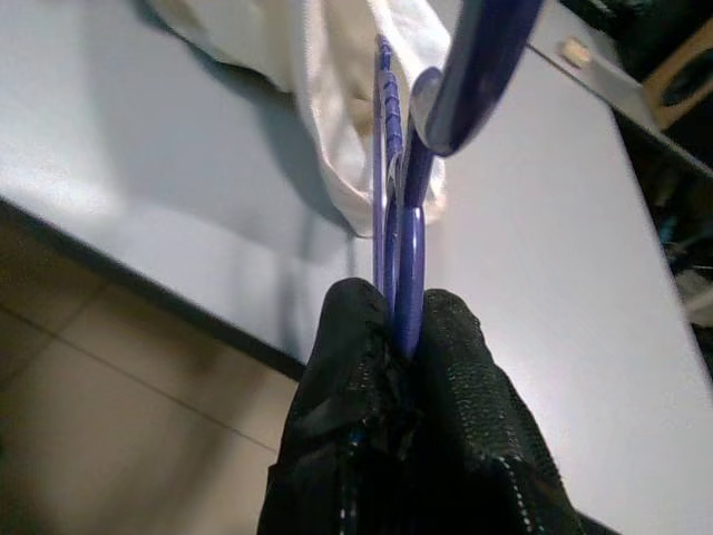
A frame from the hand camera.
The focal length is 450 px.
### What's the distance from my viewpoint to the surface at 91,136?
0.200 m.

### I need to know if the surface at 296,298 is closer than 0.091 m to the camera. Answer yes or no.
No.

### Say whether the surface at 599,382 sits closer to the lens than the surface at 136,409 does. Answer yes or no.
Yes.

